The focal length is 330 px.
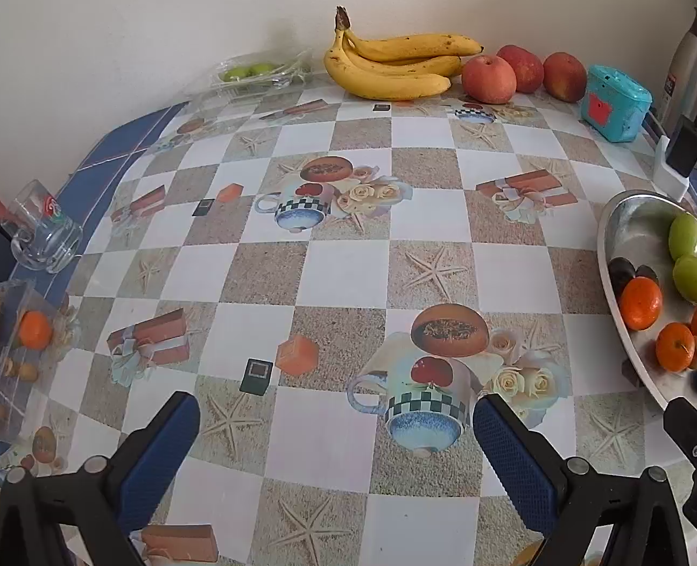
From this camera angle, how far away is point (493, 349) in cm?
19.9

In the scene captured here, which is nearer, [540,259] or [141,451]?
[141,451]

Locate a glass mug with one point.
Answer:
(43, 239)

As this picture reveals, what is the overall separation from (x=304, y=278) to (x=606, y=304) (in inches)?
9.47

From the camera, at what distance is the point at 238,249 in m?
0.277

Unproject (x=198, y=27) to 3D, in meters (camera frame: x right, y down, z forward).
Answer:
(-0.250, -0.449, 0.402)

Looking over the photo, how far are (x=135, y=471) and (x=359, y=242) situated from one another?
0.738ft

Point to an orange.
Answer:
(35, 330)

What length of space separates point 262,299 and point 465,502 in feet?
0.649

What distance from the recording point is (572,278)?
8.50 inches

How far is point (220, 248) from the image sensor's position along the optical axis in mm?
281

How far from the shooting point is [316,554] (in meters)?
0.143

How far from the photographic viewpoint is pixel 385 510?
15.6cm

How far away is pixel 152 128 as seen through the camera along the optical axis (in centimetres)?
48.1

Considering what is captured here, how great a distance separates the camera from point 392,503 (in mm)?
158

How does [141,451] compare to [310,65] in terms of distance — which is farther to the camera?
[310,65]

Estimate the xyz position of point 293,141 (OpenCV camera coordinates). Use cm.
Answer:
(-6.1, -16.3, 35.1)

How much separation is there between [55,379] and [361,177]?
14.91 inches

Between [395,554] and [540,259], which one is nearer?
[395,554]
